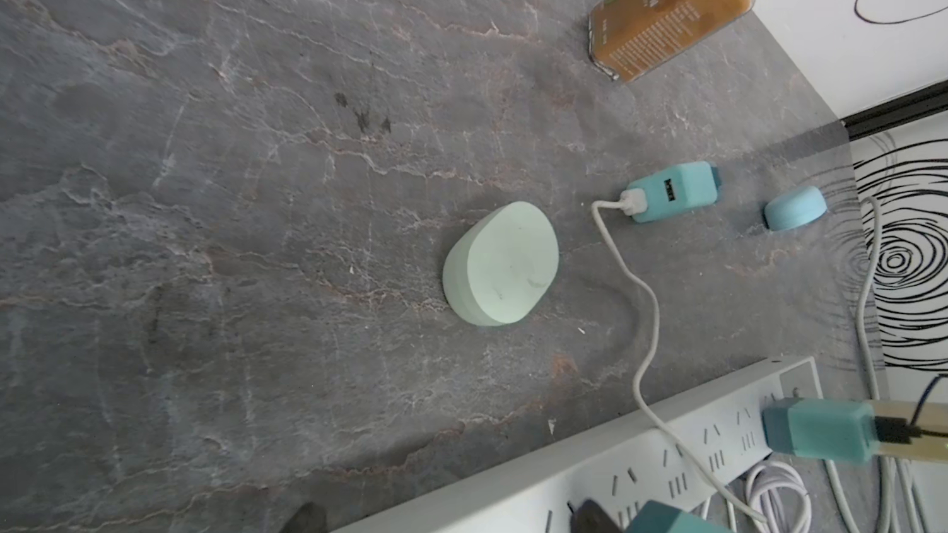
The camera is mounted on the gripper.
**Sorting detections by x ascending, would the spare charger come after or before an object sitting exactly at the image centre?**
after

**For a narrow frame that holds only half the photo, right or left, which half should go in so the spare charger is excluded?**
left

**A rope from the camera is just long enough to reach the spare charger. Would it reach the power strip too?**
yes

**Switching sharp focus from the power strip to the spare charger, should the focus distance move nearer or farther?**
farther

